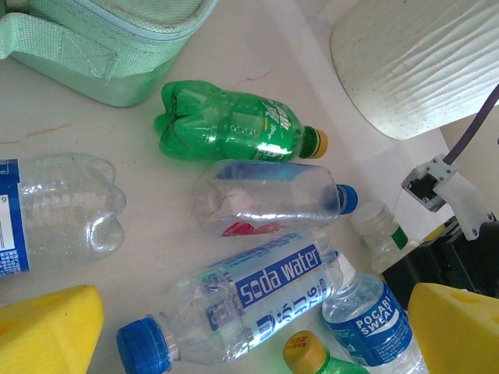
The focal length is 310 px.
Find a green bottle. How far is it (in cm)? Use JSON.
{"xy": [212, 122], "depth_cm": 21.8}
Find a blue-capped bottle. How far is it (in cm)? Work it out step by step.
Position in the image: (228, 308)
Edge pixels: (208, 266), (249, 349)
Apparent size = √((249 - 208)² + (349 - 266)²) = 93 px
Real size ≈ 5.4 cm
Distance = focal length × real size / apparent size = 310 × 5.4 / 93 = 18.0 cm
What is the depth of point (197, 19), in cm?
18.8
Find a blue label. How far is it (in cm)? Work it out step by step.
Position in the image: (378, 335)
Edge pixels: (347, 350), (403, 311)
Apparent size = √((403 - 347)² + (350 - 311)²) = 68 px
Real size ≈ 5.6 cm
Distance = focal length × real size / apparent size = 310 × 5.6 / 68 = 25.5 cm
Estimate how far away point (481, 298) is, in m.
0.078
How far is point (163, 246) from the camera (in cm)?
22.4
